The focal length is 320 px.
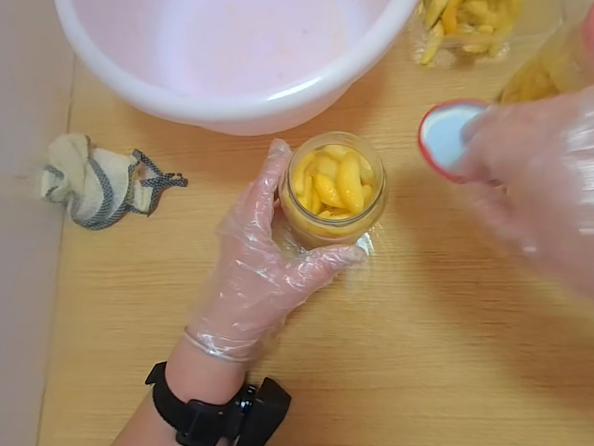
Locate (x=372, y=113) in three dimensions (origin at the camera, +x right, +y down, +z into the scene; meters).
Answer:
(0.082, -0.119, 0.356)

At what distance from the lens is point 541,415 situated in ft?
0.974

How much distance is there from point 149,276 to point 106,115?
0.201m

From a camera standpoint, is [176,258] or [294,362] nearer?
[294,362]

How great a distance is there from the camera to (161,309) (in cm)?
33.4

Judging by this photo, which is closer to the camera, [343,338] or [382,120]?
[343,338]

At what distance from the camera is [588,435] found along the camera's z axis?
29.3cm

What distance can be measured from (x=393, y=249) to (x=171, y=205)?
0.789ft

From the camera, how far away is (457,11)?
34.3 cm

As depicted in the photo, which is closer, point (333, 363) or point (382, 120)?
point (333, 363)

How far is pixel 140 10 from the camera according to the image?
29.3cm

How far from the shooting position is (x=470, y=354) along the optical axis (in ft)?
1.002

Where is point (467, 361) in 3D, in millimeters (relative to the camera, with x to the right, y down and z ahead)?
(160, 131, 304)

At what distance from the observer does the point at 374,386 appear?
309 millimetres

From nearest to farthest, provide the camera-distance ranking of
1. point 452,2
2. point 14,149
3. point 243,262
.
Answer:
point 243,262 → point 14,149 → point 452,2

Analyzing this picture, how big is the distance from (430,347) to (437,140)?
0.194 meters

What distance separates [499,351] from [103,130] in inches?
18.67

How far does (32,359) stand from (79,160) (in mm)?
235

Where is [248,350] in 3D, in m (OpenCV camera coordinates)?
(-0.039, 0.102, 0.252)

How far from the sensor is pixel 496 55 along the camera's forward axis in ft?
1.156

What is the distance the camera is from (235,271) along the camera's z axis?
23.8 cm

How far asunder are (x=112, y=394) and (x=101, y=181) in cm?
22.5

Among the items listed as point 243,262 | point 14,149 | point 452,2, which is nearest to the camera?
point 243,262
